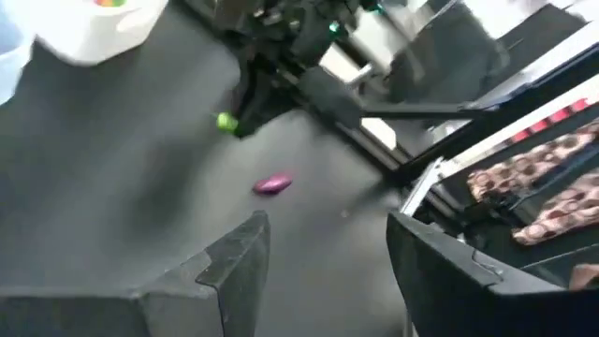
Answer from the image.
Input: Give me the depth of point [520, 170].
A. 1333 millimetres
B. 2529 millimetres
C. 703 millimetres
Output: B
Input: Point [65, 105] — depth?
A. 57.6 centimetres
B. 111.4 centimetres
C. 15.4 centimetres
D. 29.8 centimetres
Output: D
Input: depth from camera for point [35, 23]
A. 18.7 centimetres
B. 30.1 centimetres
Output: B
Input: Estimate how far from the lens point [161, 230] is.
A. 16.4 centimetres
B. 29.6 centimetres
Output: B
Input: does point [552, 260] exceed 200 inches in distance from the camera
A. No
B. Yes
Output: A
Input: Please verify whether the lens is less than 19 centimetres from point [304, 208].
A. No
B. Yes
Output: A
